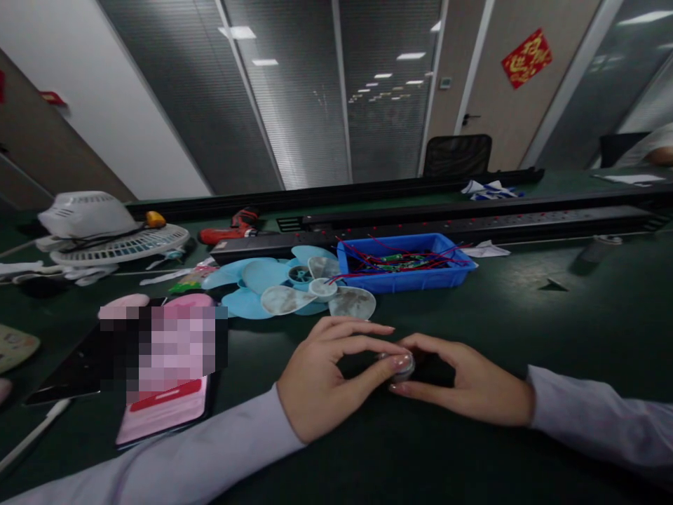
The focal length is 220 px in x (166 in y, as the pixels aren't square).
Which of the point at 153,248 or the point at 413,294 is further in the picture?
the point at 153,248

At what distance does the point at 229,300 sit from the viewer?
1.089 ft

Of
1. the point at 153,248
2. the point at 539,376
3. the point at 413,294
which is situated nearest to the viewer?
the point at 539,376

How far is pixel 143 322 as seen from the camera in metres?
0.283

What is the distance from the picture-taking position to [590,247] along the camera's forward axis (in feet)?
1.228

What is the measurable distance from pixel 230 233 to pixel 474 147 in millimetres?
1793

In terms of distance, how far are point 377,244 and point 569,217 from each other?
43.0 centimetres

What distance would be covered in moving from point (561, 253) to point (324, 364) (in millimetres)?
524

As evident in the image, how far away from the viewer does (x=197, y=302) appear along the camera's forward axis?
354mm

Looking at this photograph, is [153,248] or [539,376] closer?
[539,376]

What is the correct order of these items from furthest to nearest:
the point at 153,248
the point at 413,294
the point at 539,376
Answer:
the point at 153,248
the point at 413,294
the point at 539,376

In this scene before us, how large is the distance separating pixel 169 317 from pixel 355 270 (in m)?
0.259

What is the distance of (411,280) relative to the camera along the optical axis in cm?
32.5

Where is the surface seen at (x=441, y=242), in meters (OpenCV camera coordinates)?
(0.195, -0.023, 0.392)

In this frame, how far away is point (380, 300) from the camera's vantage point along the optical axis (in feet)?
1.094

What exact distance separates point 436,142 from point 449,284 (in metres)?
1.703

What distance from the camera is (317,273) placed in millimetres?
357

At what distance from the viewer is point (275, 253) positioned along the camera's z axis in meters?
0.435

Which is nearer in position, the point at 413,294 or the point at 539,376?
the point at 539,376

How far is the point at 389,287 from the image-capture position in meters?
0.335

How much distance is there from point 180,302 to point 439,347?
1.217ft

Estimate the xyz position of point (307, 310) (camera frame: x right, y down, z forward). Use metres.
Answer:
(-0.043, 0.117, 0.335)

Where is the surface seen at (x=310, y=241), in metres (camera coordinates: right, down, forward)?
(-0.049, -0.029, 0.439)
